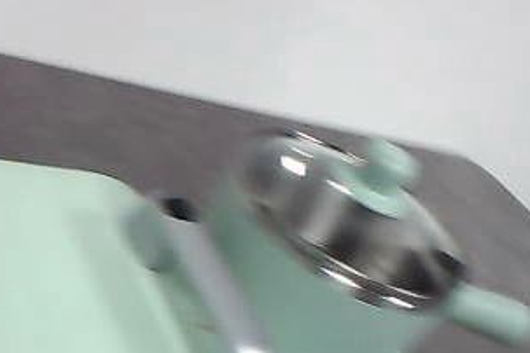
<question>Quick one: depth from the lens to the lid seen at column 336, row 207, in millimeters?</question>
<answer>449</answer>
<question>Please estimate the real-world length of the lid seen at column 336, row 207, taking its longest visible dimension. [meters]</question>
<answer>0.144</answer>
